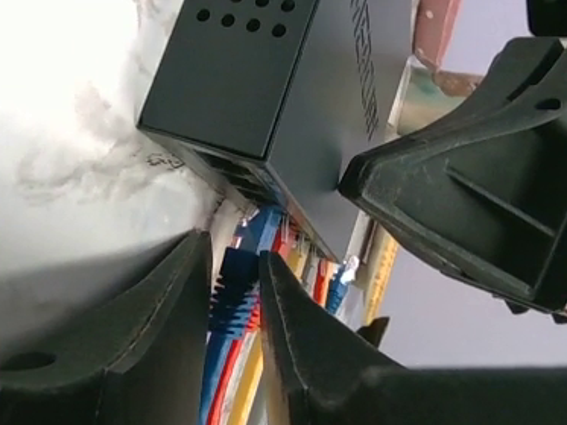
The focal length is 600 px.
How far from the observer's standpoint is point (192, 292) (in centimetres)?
12.5

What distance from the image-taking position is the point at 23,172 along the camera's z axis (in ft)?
0.26

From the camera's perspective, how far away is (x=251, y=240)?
151 millimetres

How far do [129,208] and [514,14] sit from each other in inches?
31.05

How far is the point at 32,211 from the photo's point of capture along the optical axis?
84mm

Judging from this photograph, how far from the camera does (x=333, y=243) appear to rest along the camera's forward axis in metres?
0.20

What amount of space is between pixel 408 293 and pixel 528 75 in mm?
589

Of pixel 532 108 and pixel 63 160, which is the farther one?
pixel 532 108

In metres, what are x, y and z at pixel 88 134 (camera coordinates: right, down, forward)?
(-0.031, -0.012, 0.092)

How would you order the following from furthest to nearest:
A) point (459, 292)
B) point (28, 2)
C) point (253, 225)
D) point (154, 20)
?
point (459, 292) → point (253, 225) → point (154, 20) → point (28, 2)

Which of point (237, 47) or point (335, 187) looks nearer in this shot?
point (237, 47)

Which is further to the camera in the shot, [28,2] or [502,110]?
[502,110]

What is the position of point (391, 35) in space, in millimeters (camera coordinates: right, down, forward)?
(36, -59, 197)

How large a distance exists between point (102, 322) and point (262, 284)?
0.05m

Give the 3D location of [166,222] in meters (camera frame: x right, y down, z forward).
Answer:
(-0.026, 0.002, 0.130)

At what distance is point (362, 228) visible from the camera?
1.825 ft

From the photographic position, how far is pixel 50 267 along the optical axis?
93mm

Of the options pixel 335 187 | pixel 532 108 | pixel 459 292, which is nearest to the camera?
pixel 335 187

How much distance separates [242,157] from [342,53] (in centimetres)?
5.0

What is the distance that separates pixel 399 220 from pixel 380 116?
6.3 cm

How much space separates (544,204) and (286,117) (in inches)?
5.59

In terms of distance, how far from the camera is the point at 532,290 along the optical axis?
0.20m

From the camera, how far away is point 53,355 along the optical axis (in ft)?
0.27
